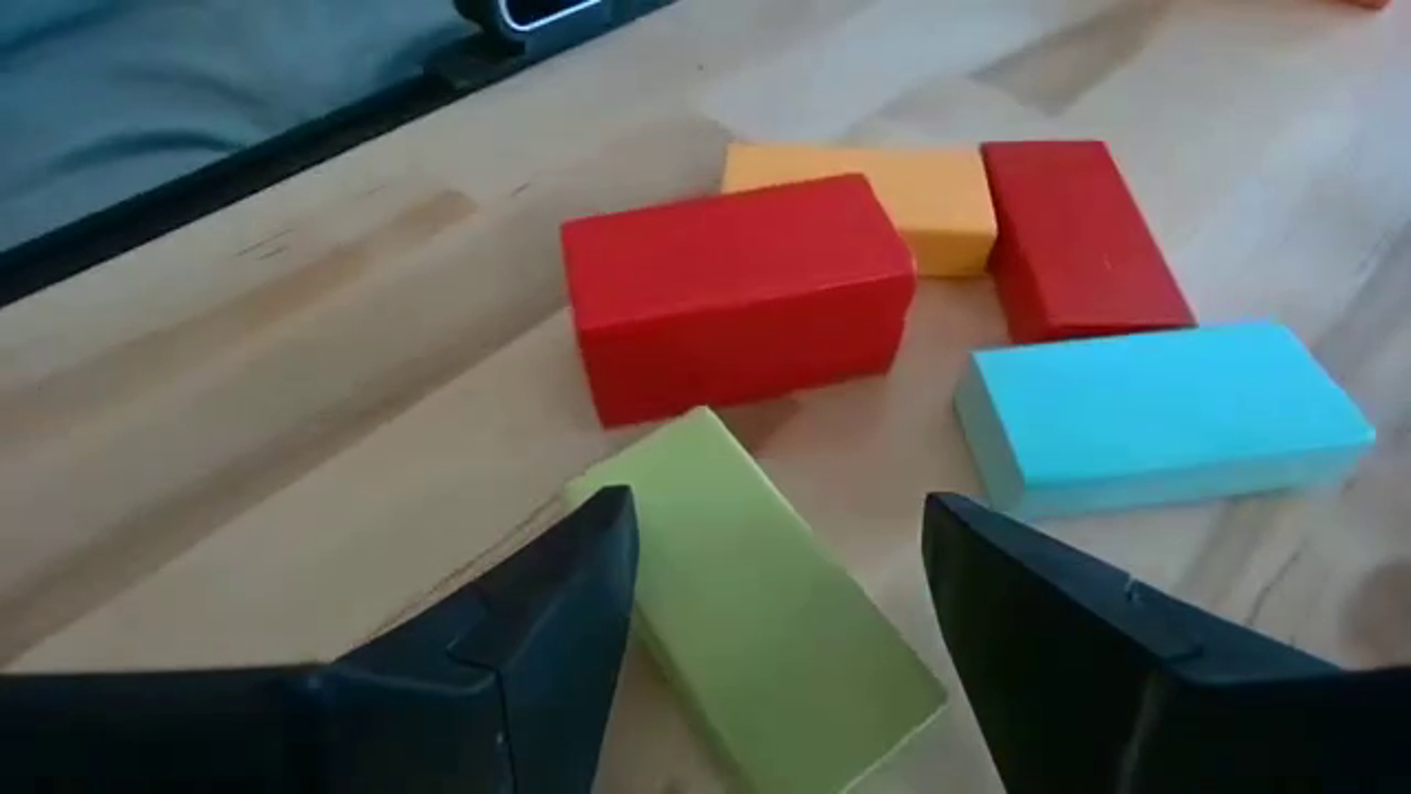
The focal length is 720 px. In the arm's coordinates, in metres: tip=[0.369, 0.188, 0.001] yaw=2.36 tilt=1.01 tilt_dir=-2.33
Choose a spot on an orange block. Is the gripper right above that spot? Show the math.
Orange block: pixel (938, 204)
Going straight down, the gripper lands at: (790, 520)
Error right in the picture ~ 0.033 m
Error up in the picture ~ 0.068 m
Picture right, in the arm's axes = (cos(yaw), sin(yaw)) = (cos(2.36), sin(2.36)) = (-0.710, 0.704)
Picture up, in the arm's axes = (-sin(yaw), cos(yaw)) = (-0.704, -0.710)
Move = error right * picture right + error up * picture up = 0.033 * (-0.710, 0.704) + 0.068 * (-0.704, -0.710) = (-0.071, -0.025) m
Goal = tip + move = (0.369, 0.188) + (-0.071, -0.025) = (0.298, 0.163) m
Length of the move = sqrt((-0.071)**2 + (-0.025)**2) = 0.075 m
Lined up (within 0.02 m)? 0.075 >= 0.02, so no
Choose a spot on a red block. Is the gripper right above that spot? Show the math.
Red block: pixel (735, 292)
Going straight down, the gripper lands at: (790, 520)
Error right in the picture ~ -0.008 m
Error up in the picture ~ 0.033 m
Picture right, in the arm's axes = (cos(yaw), sin(yaw)) = (cos(2.36), sin(2.36)) = (-0.710, 0.704)
Picture up, in the arm's axes = (-sin(yaw), cos(yaw)) = (-0.704, -0.710)
Move = error right * picture right + error up * picture up = -0.008 * (-0.710, 0.704) + 0.033 * (-0.704, -0.710) = (-0.018, -0.029) m
Goal = tip + move = (0.369, 0.188) + (-0.018, -0.029) = (0.351, 0.159) m
Length of the move = sqrt((-0.018)**2 + (-0.029)**2) = 0.034 m
Lined up (within 0.02 m)? 0.034 >= 0.02, so no
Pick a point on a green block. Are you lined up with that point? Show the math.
Green block: pixel (759, 594)
Going straight down, the gripper lands at: (790, 520)
Error right in the picture ~ -0.006 m
Error up in the picture ~ -0.013 m
Picture right, in the arm's axes = (cos(yaw), sin(yaw)) = (cos(2.36), sin(2.36)) = (-0.710, 0.704)
Picture up, in the arm's axes = (-sin(yaw), cos(yaw)) = (-0.704, -0.710)
Move = error right * picture right + error up * picture up = -0.006 * (-0.710, 0.704) + (-0.013) * (-0.704, -0.710) = (0.013, 0.005) m
Goal = tip + move = (0.369, 0.188) + (0.013, 0.005) = (0.382, 0.193) m
Length of the move = sqrt(0.013**2 + 0.005**2) = 0.014 m
Lined up (within 0.02 m)? 0.014 < 0.02, so yes
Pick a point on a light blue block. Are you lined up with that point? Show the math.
Light blue block: pixel (1158, 415)
Going straight down, the gripper lands at: (790, 520)
Error right in the picture ~ 0.058 m
Error up in the picture ~ 0.015 m
Picture right, in the arm's axes = (cos(yaw), sin(yaw)) = (cos(2.36), sin(2.36)) = (-0.710, 0.704)
Picture up, in the arm's axes = (-sin(yaw), cos(yaw)) = (-0.704, -0.710)
Move = error right * picture right + error up * picture up = 0.058 * (-0.710, 0.704) + 0.015 * (-0.704, -0.710) = (-0.052, 0.030) m
Goal = tip + move = (0.369, 0.188) + (-0.052, 0.030) = (0.317, 0.218) m
Length of the move = sqrt((-0.052)**2 + 0.030**2) = 0.060 m
Lined up (within 0.02 m)? 0.060 >= 0.02, so no
